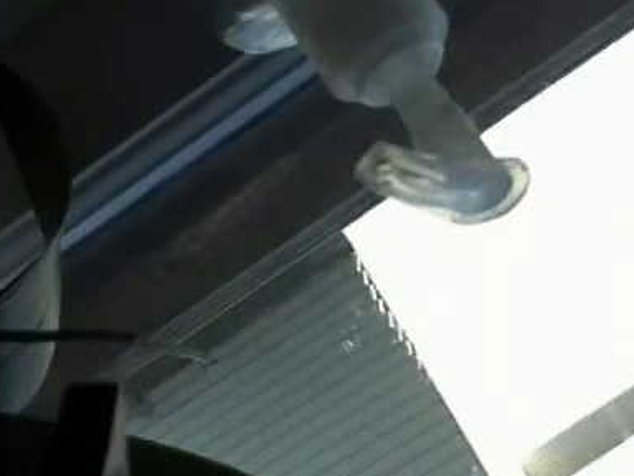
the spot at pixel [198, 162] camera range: 385 millimetres
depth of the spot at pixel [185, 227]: 395 millimetres
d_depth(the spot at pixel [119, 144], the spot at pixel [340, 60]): 130 millimetres
